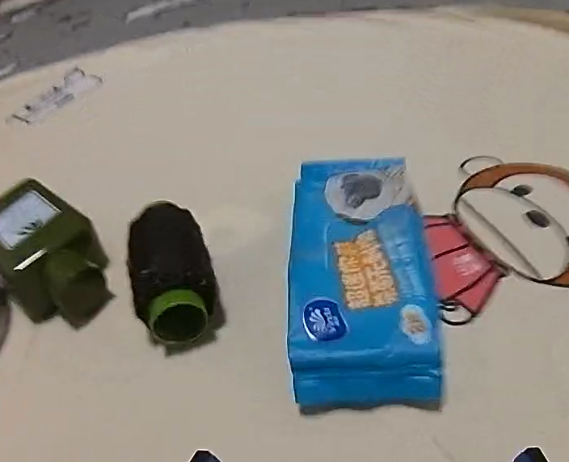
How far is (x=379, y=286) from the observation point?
5.44 inches

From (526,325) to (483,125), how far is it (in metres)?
0.132

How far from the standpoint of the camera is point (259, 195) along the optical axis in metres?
0.211

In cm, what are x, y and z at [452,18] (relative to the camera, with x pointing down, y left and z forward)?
(-18.5, -13.1, 37.9)

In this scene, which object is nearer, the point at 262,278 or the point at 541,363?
the point at 541,363

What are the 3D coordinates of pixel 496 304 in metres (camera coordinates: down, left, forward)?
(0.022, -0.068, 0.148)

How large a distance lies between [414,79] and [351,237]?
17.4cm

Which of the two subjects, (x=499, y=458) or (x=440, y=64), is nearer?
(x=499, y=458)

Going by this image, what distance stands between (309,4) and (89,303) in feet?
1.245

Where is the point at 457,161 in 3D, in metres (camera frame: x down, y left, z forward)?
(-0.034, -0.076, 0.215)

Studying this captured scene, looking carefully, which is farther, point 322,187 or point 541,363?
point 322,187

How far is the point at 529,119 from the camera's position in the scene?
241 mm

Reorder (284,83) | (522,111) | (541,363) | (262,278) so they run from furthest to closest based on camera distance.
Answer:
(284,83) → (522,111) → (262,278) → (541,363)

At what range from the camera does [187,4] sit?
542 millimetres

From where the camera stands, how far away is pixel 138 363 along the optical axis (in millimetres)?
151

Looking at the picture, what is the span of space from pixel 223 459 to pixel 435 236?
0.356 ft

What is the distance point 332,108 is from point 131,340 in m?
0.167

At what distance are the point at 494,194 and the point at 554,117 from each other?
92mm

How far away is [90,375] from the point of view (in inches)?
5.92

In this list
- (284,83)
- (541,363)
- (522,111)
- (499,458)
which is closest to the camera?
(499,458)

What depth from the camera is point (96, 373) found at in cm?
15.1

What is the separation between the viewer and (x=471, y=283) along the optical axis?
6.17 inches

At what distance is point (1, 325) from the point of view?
0.170 metres
